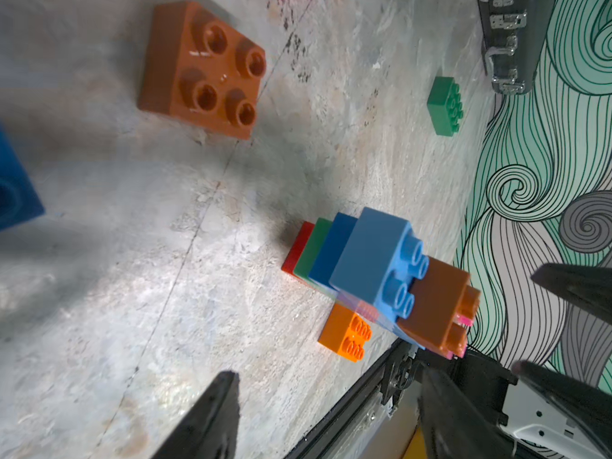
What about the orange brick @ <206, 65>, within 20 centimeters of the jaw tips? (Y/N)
Y
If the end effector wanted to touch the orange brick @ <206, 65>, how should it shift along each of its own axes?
left by 4.0 centimeters; up by 8.2 centimeters; forward by 4.4 centimeters
